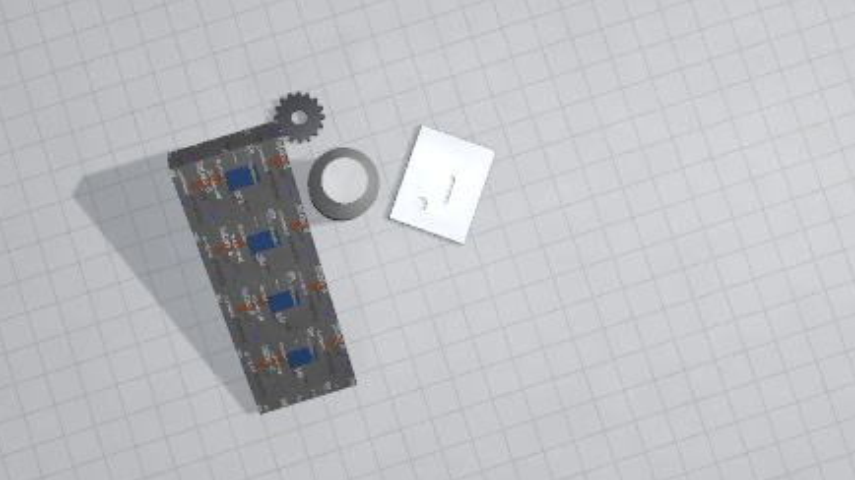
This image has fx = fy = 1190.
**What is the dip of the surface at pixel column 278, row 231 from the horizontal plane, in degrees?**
35

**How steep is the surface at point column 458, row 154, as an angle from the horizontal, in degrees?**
0

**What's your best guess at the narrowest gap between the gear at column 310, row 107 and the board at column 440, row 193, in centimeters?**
6.9

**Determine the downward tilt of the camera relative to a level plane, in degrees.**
85

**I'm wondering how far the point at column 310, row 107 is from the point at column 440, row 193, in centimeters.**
11.6

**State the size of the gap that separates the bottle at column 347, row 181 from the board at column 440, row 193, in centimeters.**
1.6

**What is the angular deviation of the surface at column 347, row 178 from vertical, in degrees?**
90

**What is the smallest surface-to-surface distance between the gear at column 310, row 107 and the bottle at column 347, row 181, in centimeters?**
1.8

